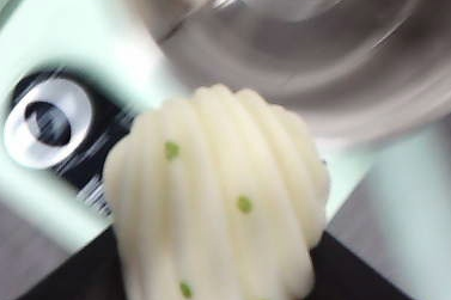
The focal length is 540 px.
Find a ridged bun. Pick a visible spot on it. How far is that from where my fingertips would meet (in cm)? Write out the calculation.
Where the fingertips would meet: pixel (214, 231), depth ~ 12.3 cm
Ridged bun: pixel (220, 224), depth ~ 9.3 cm
Forward = object depth - fingertip depth = 9.3 - 12.3 = -3.0 cm
Right of the fingertips ~ 0.1 cm
Down from the fingertips ~ -0.9 cm
Straight-line distance = sqrt(forward**2 + right**2 + down**2) = sqrt((-3.0)**2 + 0.1**2 + (-0.9)**2) = 3.1 cm
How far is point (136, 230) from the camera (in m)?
0.10
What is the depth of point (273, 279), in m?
0.09
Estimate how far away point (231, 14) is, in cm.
20.8
